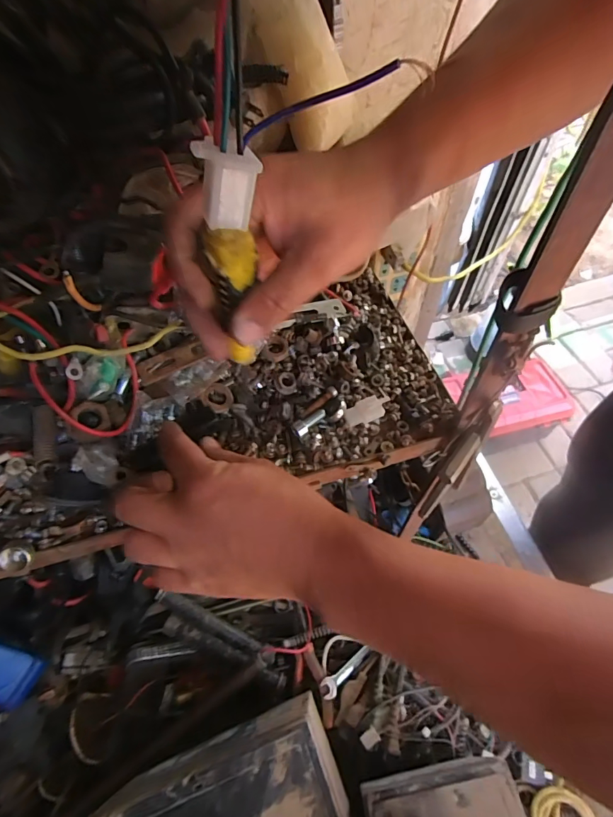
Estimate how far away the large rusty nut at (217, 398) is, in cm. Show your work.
Opposite edges: (200, 398), (234, 398)
True size ≈ 2.6 cm
Size in the image = 234 - 200 = 34 px
Focal length ≈ 420 px
Distance = focal length × true size / size in the image = 420 × 2.6 / 34 = 32.1 cm
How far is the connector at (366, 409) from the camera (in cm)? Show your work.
Opposite edges: (343, 417), (388, 400)
True size ≈ 3.7 cm
Size in the image = √((388 - 343)² + (417 - 400)²) = 48 px
Distance = focal length × true size / size in the image = 420 × 3.7 / 48 = 32.4 cm
